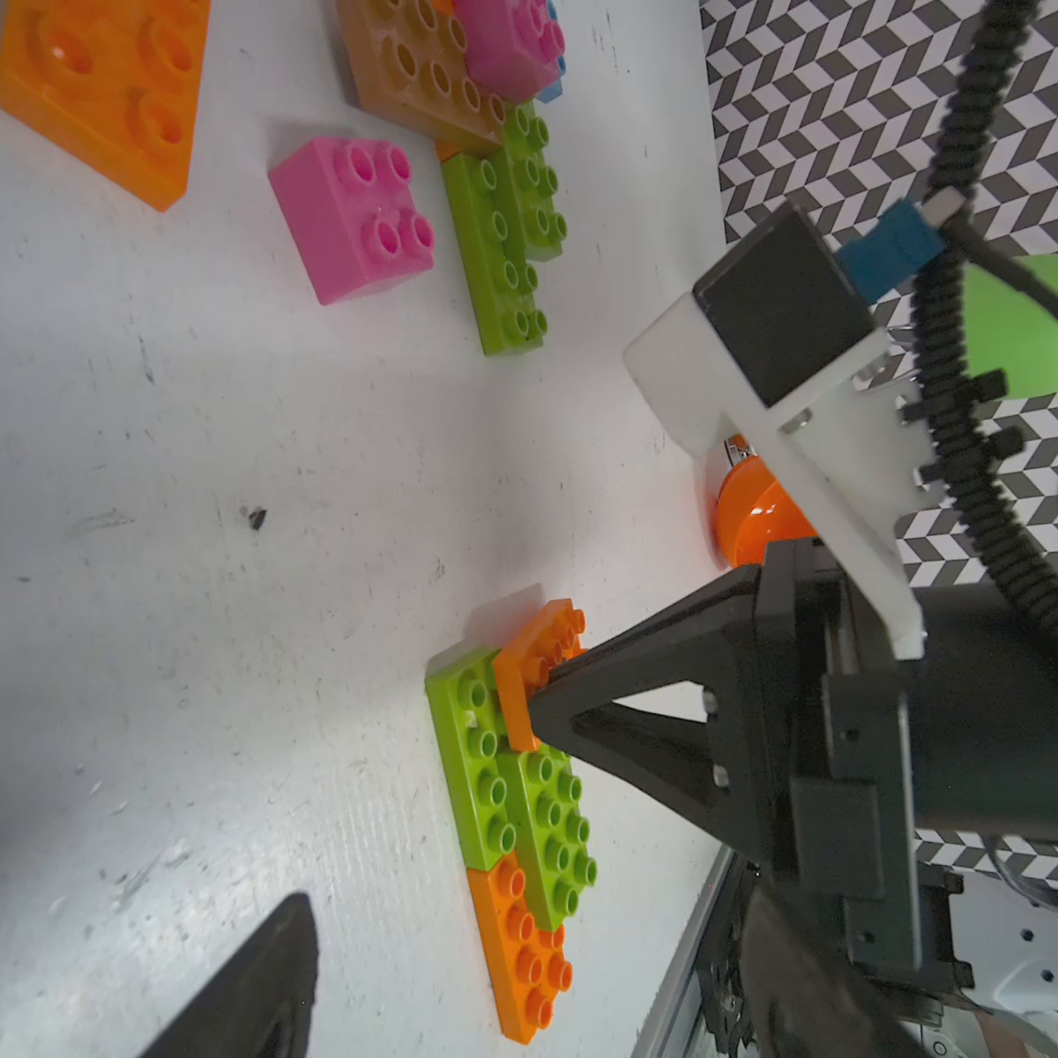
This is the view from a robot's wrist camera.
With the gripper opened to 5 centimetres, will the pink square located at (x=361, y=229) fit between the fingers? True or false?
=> True.
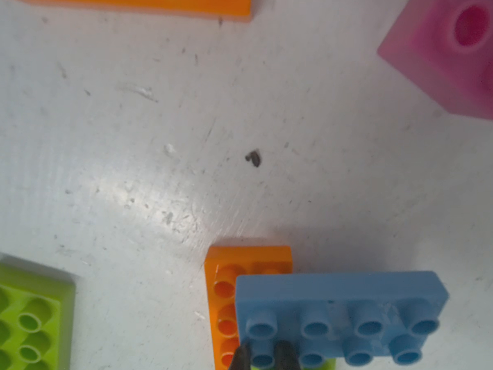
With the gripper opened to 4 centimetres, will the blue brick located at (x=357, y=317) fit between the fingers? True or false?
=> True.
